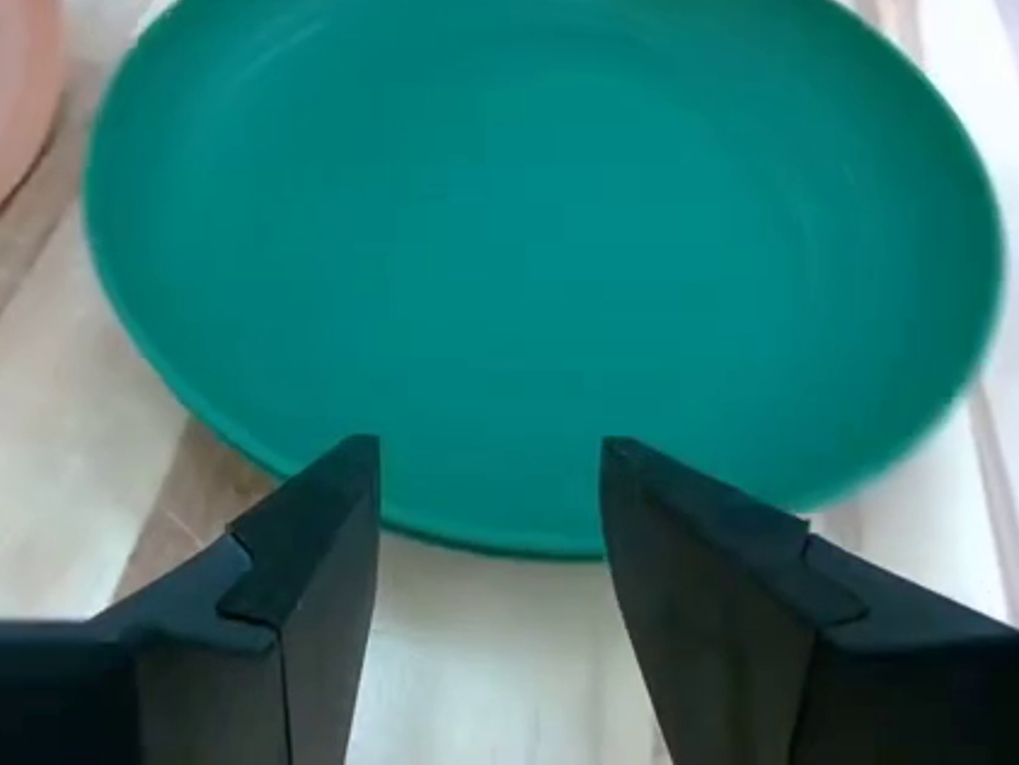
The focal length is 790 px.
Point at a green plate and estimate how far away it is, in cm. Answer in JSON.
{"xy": [540, 197], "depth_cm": 26.4}
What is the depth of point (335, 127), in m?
0.27
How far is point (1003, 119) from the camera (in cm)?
31.4
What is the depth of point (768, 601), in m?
0.06
